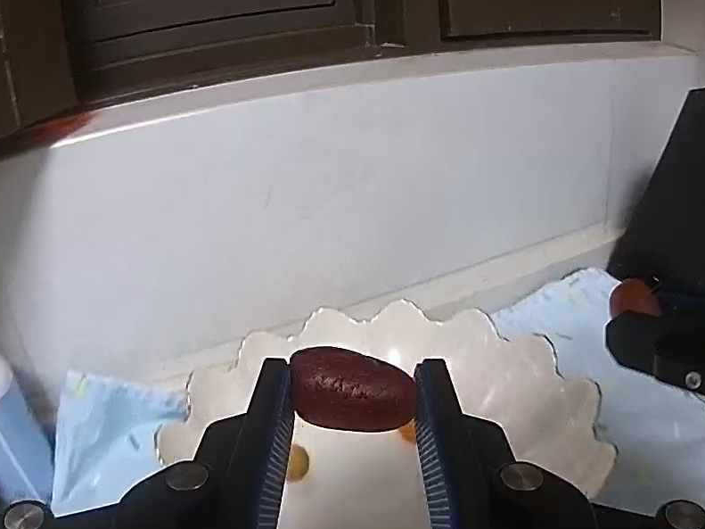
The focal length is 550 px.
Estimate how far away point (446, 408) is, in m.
0.10
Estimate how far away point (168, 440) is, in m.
0.32
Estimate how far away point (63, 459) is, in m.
0.34
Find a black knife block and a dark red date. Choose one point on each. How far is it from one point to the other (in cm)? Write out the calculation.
Black knife block: pixel (698, 226), depth ≈ 44.0 cm
Dark red date: pixel (351, 391), depth ≈ 11.4 cm
Offset in the image plane ≈ 32.6 cm
Depth offset = 44.0 - 11.4 = 32.6 cm
Straight-line distance = √(offset in the image plane² + depth offset²) = √(32.6² + 32.6²) = 46.1 cm
